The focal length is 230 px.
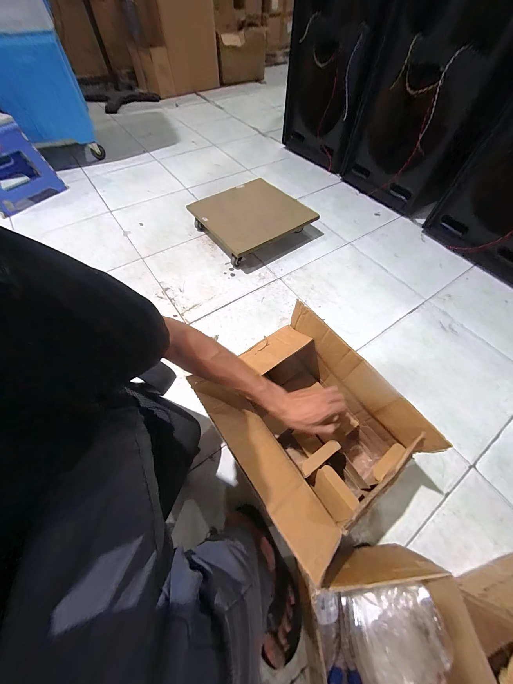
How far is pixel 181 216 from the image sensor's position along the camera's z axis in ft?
3.55

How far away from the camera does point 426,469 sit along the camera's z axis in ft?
1.90

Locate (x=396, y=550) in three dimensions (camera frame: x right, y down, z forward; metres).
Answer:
(0.276, 0.411, 0.456)

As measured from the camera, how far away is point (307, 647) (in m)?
0.43

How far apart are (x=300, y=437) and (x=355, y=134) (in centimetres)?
153.7

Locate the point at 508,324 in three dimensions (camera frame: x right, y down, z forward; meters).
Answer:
(0.885, -0.061, 0.812)

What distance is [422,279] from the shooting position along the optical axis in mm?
909

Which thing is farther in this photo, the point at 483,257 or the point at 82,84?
the point at 82,84

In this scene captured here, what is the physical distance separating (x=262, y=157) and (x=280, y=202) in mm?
616

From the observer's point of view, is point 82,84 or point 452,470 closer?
point 452,470

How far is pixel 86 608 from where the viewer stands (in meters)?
0.14

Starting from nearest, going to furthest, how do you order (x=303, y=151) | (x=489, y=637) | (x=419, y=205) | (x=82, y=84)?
1. (x=489, y=637)
2. (x=419, y=205)
3. (x=303, y=151)
4. (x=82, y=84)

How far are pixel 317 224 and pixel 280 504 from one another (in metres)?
1.07

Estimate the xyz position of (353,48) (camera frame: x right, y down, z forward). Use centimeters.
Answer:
(42.8, -128.8, 101.6)

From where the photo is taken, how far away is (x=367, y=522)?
531 millimetres

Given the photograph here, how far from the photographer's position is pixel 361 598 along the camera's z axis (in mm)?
417

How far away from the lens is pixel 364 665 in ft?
1.21

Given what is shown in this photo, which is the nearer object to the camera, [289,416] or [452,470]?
[289,416]

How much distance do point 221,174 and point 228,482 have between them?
1.44 m

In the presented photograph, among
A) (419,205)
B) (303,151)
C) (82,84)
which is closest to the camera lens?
(419,205)

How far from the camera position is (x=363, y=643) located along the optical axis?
1.252 feet

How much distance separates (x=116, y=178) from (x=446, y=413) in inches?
68.25

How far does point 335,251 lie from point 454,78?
0.66 metres
